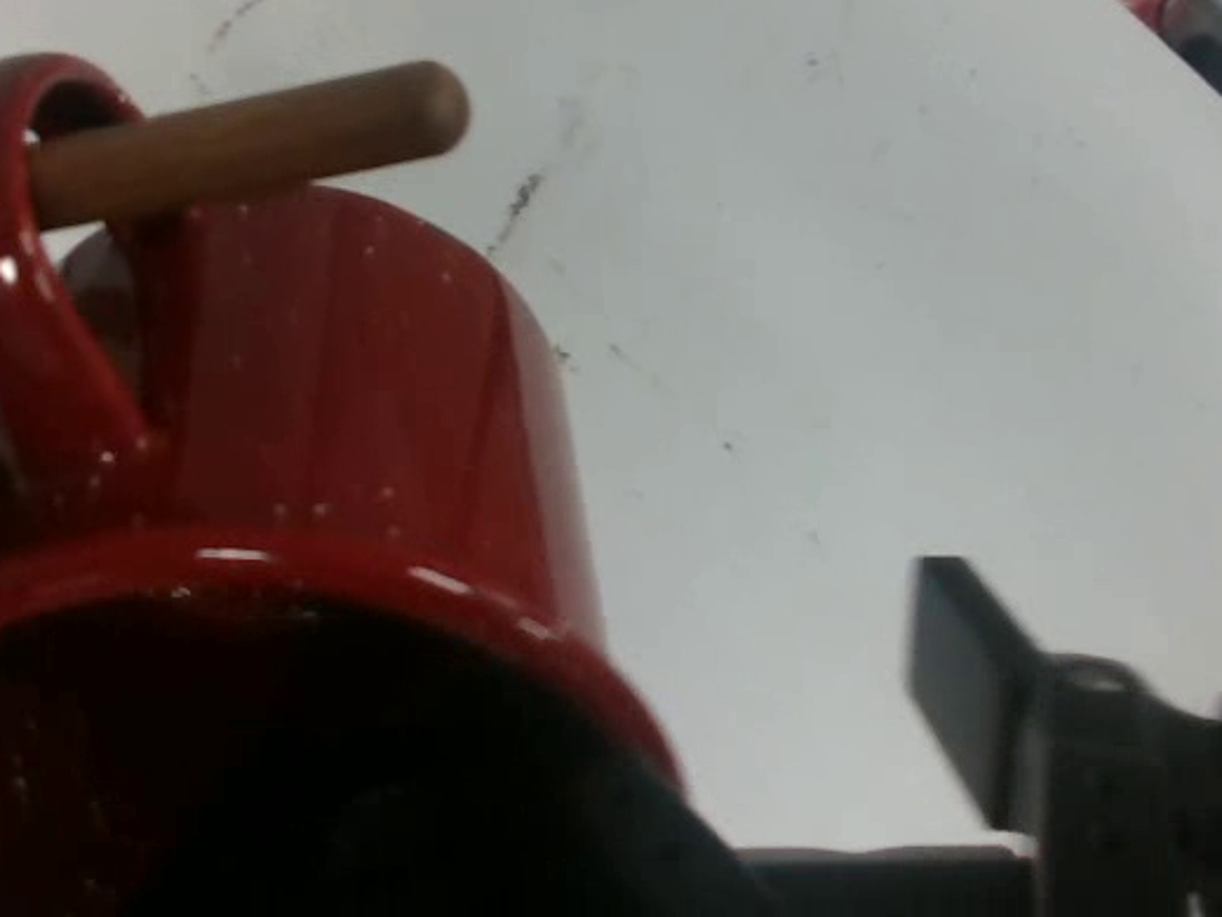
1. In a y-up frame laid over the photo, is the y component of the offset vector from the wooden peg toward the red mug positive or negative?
negative
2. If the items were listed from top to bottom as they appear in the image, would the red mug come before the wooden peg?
no
